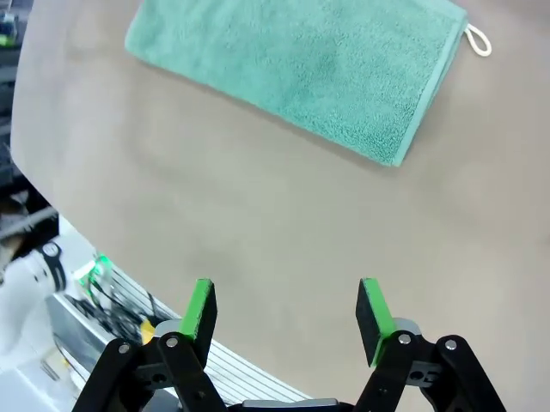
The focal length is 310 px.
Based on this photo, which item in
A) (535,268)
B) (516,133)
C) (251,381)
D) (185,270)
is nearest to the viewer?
(516,133)

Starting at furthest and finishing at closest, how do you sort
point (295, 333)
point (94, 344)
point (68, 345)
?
1. point (68, 345)
2. point (94, 344)
3. point (295, 333)

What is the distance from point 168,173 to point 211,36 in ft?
0.57

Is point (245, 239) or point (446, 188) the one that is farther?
point (245, 239)

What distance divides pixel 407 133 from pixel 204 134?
213mm

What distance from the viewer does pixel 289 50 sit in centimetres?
27.2

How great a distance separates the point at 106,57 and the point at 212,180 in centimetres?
24.6

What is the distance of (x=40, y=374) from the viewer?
3.016ft

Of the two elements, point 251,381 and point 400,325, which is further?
point 251,381

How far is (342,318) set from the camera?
13.49 inches

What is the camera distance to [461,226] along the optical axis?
26.3 cm

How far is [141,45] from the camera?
31.5 cm

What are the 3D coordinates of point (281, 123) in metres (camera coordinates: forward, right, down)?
(0.300, 0.005, -0.089)

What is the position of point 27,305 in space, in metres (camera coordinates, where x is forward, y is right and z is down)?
(0.507, -0.550, 0.205)

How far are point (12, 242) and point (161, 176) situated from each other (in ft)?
6.57

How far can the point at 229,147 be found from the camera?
329 mm

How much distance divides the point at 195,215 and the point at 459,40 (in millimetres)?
347

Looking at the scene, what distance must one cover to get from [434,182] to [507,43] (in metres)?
0.16

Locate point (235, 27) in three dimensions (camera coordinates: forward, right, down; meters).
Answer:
(0.282, -0.041, -0.191)

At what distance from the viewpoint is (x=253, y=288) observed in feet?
1.24

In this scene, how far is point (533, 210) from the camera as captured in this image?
0.23m

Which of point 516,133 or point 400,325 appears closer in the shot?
point 400,325

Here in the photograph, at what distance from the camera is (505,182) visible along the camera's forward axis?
234mm
